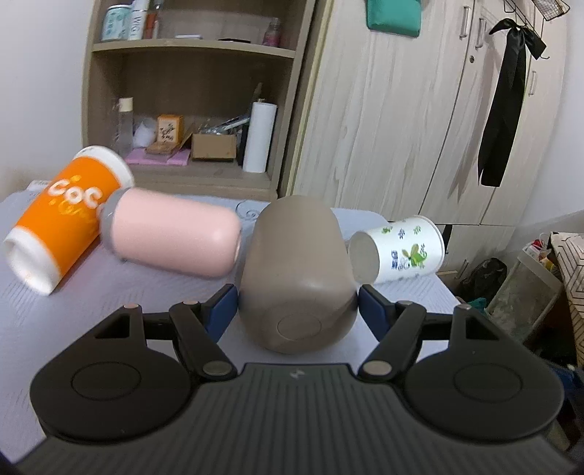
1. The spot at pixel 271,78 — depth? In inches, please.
27.3 inches from the camera.
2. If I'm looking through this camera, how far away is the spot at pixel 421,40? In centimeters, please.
48.0 centimeters or so.
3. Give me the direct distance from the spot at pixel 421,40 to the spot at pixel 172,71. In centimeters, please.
Just about 70.7 centimeters.
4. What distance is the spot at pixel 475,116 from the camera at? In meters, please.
Depth: 0.619 meters.
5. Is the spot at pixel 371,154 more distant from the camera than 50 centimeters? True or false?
true
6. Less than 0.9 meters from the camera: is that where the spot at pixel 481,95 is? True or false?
true
